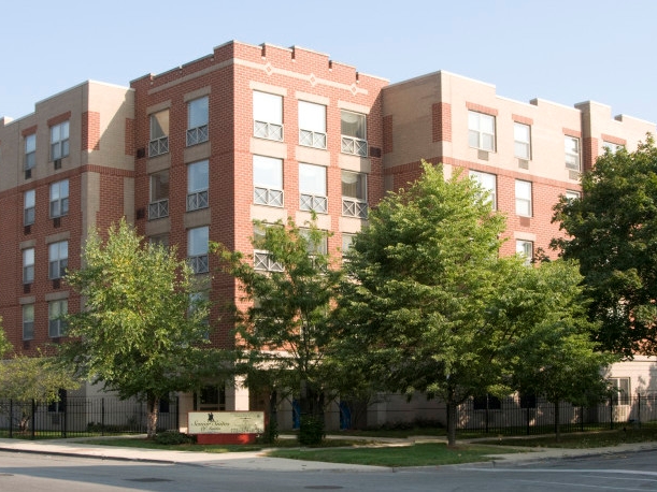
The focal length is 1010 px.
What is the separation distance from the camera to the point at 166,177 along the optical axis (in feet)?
146

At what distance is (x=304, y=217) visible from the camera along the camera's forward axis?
42551mm

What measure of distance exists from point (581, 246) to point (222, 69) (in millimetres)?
15913

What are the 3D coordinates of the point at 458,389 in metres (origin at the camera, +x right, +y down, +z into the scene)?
(4.17, 4.60, 32.57)

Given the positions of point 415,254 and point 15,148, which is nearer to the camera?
point 415,254

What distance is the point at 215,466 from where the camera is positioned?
26.5 m

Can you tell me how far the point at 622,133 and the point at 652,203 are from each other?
17.0m

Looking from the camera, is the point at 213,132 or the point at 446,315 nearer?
the point at 446,315

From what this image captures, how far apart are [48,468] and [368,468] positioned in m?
7.96

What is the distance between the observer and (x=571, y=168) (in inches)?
1934

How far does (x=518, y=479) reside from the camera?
22241mm

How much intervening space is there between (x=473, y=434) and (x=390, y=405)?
13.8 ft

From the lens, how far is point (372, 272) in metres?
30.8

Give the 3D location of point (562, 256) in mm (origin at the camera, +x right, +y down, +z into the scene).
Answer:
(8847, 386, 38462)

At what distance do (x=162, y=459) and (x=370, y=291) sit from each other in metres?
8.04

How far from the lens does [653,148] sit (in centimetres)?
3782

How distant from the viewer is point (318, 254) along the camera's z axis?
34.6 meters

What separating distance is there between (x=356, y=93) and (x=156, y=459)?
71.2 ft

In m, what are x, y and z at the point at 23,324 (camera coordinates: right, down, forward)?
(-14.74, 3.82, 48.58)

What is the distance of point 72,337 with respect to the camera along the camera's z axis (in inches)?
1761

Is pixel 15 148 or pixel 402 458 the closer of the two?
pixel 402 458

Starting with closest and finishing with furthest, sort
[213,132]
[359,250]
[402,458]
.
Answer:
1. [402,458]
2. [359,250]
3. [213,132]

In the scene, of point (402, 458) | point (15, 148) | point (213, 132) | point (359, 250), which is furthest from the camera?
point (15, 148)
